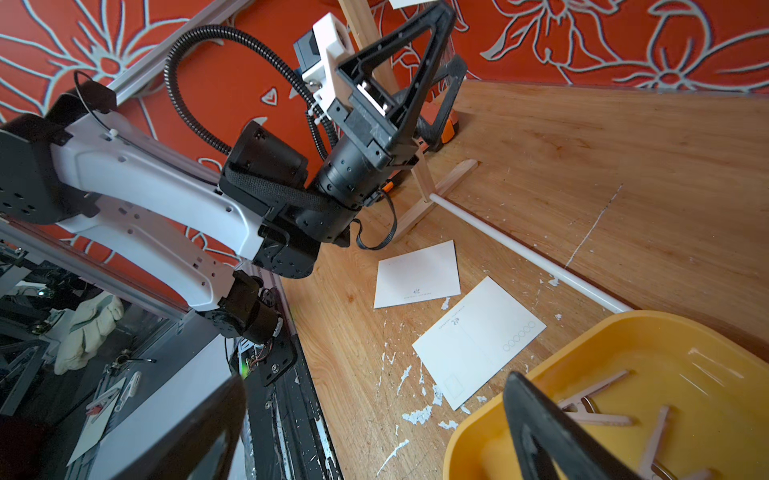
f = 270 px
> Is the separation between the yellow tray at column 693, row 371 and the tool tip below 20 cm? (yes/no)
no
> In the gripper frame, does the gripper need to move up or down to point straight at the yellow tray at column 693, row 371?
down
